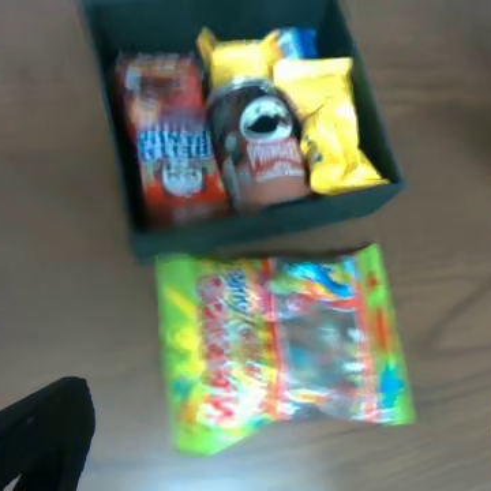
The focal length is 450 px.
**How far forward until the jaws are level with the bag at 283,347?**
18.6 centimeters.

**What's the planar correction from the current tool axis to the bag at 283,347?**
0.7 centimeters to the left and 13.5 centimeters down.

